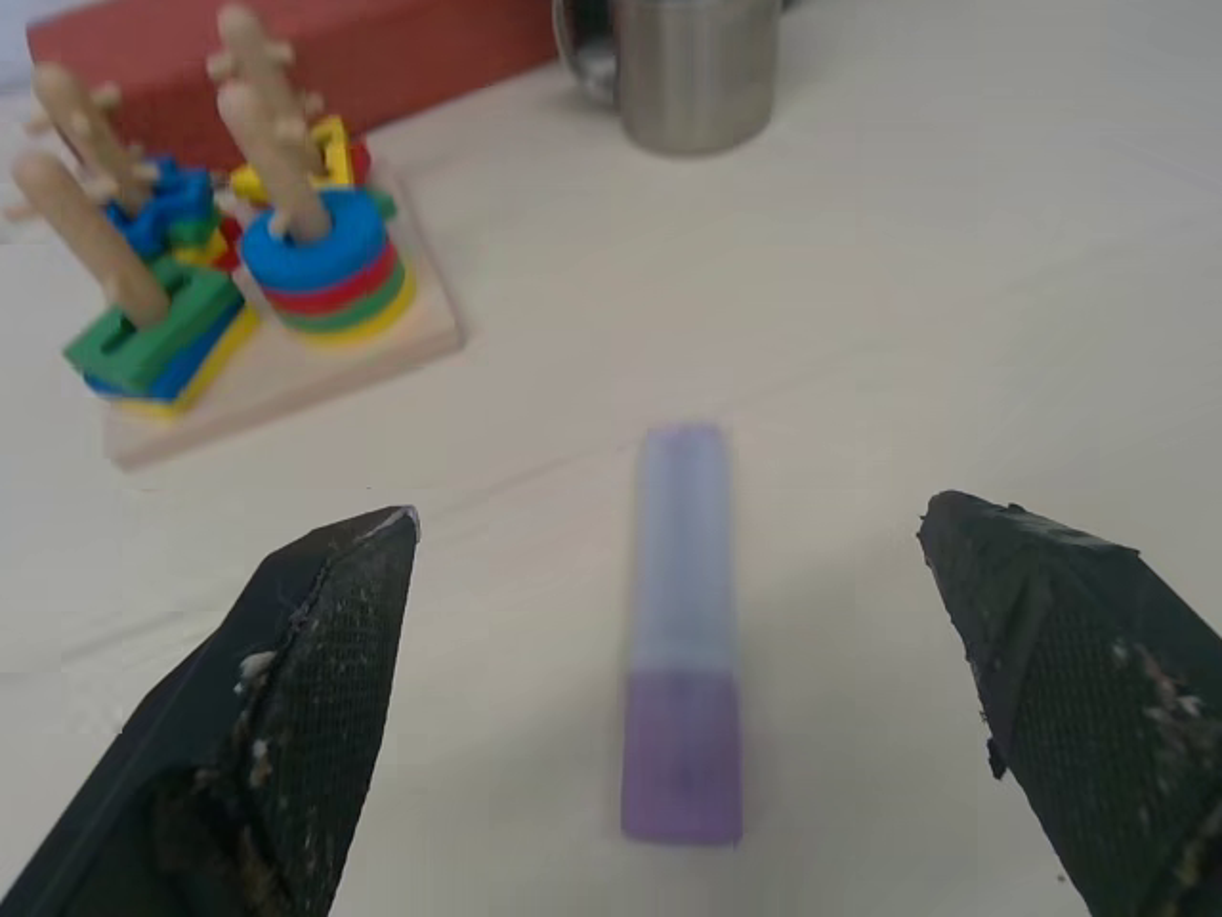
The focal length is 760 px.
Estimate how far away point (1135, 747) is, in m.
0.064
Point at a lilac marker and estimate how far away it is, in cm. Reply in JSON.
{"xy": [680, 797], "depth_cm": 17.8}
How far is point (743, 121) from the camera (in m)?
0.330
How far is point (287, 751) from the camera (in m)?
0.064
